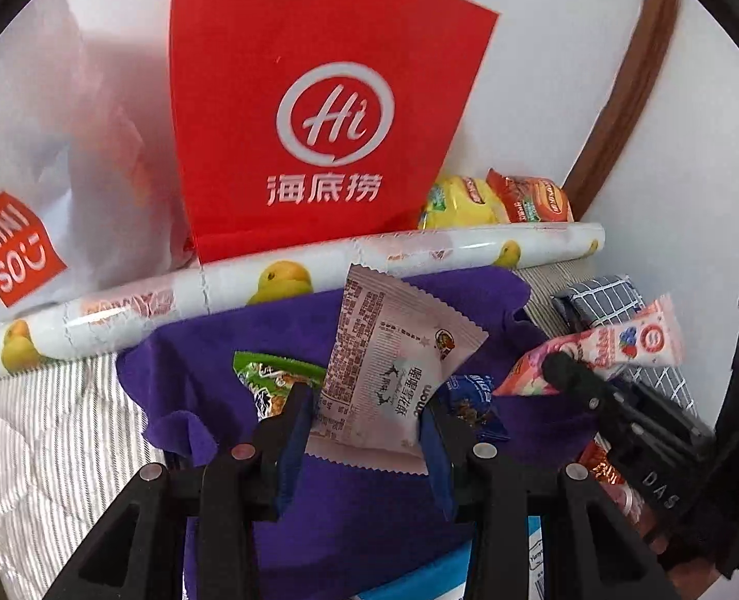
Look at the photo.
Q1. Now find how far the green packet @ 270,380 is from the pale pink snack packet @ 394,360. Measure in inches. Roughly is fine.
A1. 5 inches.

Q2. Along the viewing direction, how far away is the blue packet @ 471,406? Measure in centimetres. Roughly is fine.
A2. 23 centimetres.

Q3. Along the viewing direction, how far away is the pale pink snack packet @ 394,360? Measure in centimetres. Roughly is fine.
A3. 10 centimetres.

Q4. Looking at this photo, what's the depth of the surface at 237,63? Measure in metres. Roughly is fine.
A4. 0.14 metres.

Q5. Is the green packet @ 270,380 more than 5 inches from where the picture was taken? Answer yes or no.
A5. Yes.

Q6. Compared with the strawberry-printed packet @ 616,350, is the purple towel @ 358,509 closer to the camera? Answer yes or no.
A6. No.

